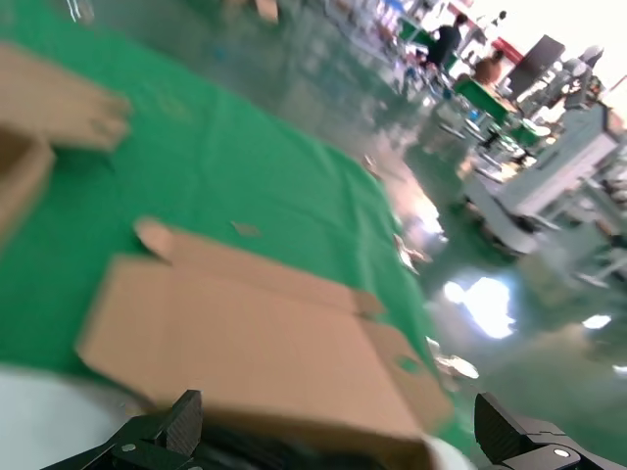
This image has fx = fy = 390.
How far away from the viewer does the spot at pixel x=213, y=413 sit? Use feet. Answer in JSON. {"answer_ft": 0.8}
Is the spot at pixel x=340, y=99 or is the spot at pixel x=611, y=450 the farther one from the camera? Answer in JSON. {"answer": "spot at pixel x=340, y=99"}
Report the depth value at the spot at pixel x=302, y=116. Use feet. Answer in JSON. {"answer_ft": 10.4}
